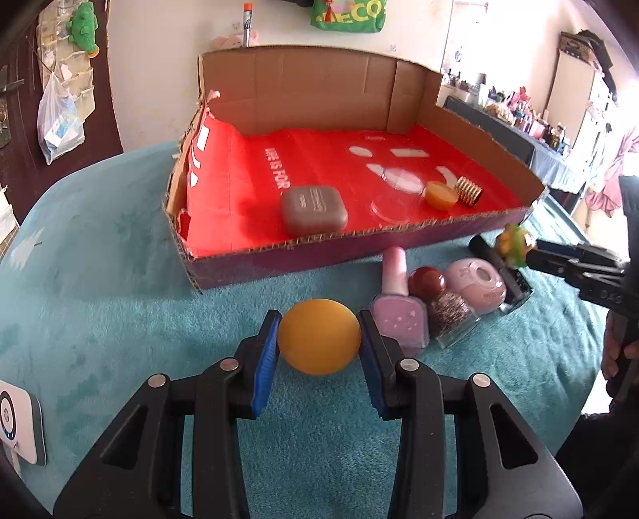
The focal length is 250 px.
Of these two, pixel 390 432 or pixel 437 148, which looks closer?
pixel 390 432

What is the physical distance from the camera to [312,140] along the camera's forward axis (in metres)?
0.309

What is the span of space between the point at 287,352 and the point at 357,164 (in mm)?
234

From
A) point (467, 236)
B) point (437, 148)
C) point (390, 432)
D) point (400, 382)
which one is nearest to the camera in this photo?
point (400, 382)

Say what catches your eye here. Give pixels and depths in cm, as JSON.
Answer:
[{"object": "red-lined cardboard box", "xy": [320, 100], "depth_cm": 30.8}, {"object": "orange ball", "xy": [318, 336], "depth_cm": 10.2}, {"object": "pink nail polish bottle", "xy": [399, 315], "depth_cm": 12.8}]

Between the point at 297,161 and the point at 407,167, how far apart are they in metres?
0.144

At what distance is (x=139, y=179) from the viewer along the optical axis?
24.1 cm

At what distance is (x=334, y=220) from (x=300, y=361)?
0.350 feet

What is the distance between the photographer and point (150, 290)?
0.141 metres

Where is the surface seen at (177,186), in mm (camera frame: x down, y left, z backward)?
(-39, 79, -119)

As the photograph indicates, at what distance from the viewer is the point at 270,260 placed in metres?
0.136

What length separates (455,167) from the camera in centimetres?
30.8

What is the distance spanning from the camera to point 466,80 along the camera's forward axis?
39.92 inches

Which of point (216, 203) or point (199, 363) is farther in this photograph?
point (216, 203)

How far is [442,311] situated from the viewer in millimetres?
129

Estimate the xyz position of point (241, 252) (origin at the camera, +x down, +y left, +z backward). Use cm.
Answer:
(-0.1, 3.8, -12.1)

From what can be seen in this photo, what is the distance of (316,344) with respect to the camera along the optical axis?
0.332ft

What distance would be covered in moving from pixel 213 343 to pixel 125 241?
5.31 inches
